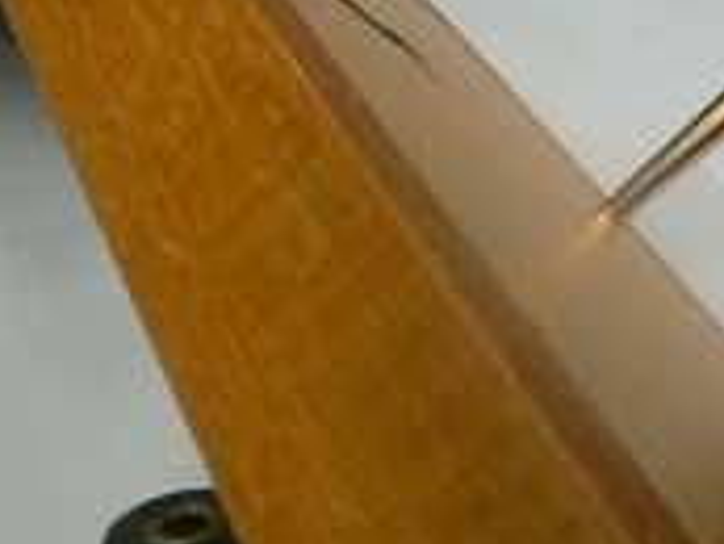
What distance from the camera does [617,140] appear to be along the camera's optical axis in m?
0.214

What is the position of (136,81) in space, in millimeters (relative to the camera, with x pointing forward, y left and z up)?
(77, 17, 15)

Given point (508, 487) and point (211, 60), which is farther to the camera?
point (211, 60)

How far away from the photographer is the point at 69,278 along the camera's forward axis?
18.5 centimetres

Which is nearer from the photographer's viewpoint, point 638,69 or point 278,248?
point 278,248

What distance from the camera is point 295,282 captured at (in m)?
0.063

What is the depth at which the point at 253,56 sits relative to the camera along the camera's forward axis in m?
0.070

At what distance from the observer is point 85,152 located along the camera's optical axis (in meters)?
0.078

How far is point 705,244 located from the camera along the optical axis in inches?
7.44

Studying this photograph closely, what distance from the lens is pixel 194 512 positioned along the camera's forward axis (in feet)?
0.247

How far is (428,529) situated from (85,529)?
0.109 m

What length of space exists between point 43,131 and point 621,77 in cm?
13.6

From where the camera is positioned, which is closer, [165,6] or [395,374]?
[395,374]

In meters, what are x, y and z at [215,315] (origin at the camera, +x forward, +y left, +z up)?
(0.067, 0.010, -0.003)

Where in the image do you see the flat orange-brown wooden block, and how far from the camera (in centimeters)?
(374, 370), 5.8 centimeters

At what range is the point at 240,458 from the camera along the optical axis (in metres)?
0.063
